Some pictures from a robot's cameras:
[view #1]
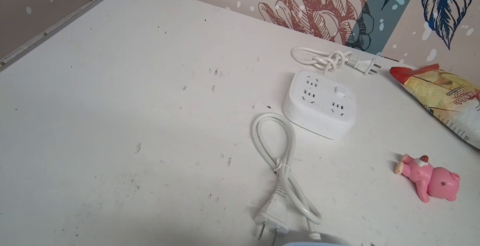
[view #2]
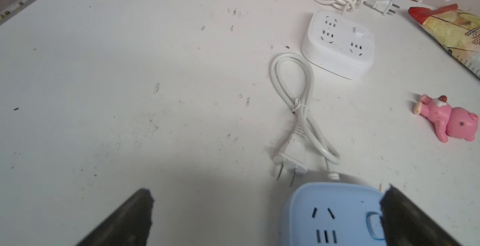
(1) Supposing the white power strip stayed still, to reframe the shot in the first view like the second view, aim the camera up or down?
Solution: down
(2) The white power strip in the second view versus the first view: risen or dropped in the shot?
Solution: risen
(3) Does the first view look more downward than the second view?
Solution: no
